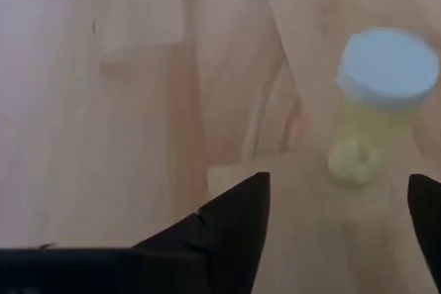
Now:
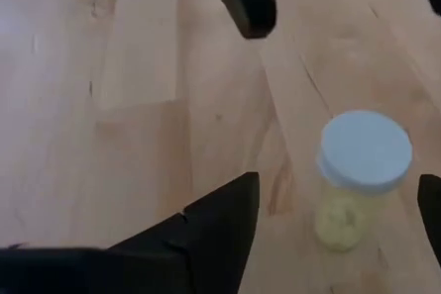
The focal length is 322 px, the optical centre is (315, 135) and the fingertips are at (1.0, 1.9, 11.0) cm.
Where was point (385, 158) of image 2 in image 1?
[410, 72]
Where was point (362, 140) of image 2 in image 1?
[386, 56]
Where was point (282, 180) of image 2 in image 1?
[293, 121]
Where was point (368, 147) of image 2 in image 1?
[392, 63]
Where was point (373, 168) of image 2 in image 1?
[398, 82]
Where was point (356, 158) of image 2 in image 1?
[380, 73]
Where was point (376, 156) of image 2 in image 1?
[401, 71]
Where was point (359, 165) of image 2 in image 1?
[383, 79]
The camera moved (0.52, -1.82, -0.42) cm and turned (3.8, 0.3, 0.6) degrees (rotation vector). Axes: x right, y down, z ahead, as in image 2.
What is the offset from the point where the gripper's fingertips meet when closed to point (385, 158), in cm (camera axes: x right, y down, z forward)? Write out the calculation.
In image 1: (410, 72)
Lens distortion: small
With the camera's turn undone = (410, 72) rotated by (-3.8, -0.3, -0.6) degrees = (407, 93)
Disparity in y = 93 − 158 = -65 px
Pixels from centre = 93 − 135 = -42 px
Depth = (focal length × move down − pixels from centre × move ahead) / disparity = (322 × (-1.82) − (-42) × (-0.42)) / (-65) = (-586.04 − 17.64) / (-65) = -603.68 / (-65) = 9.3 cm
Right of the camera = (x − centre x) × depth / focal length = (385 − 315) × 9.3 / 322 = 2.0 cm
Down from the camera = (y − centre y) × depth / focal length = (158 − 135) × 9.3 / 322 = 0.7 cm
From the fingertips = (right, down, depth) − fingertips = (2.0, 0.7, 9.3) − (1.0, 1.9, 11.0) = (1.0, -1.2, -1.7) cm
Is that point where the fingertips would close? maybe
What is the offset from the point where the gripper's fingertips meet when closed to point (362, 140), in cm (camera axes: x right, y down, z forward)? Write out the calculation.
In image 1: (386, 56)
Lens distortion: small
With the camera's turn undone = (386, 56) rotated by (-3.8, -0.3, -0.6) degrees = (383, 78)
Disparity in y = 78 − 140 = -62 px
Pixels from centre = 78 − 135 = -57 px
Depth = (focal length × move down − pixels from centre × move ahead) / disparity = (322 × (-1.82) − (-57) × (-0.42)) / (-62) = (-586.04 − 23.94) / (-62) = -609.98 / (-62) = 9.8 cm
Right of the camera = (x − centre x) × depth / focal length = (362 − 315) × 9.8 / 322 = 1.4 cm
Down from the camera = (y − centre y) × depth / focal length = (140 − 135) × 9.8 / 322 = 0.2 cm
From the fingertips = (right, down, depth) − fingertips = (1.4, 0.2, 9.8) − (1.0, 1.9, 11.0) = (0.4, -1.7, -1.2) cm
Is that point where the fingertips would close? no
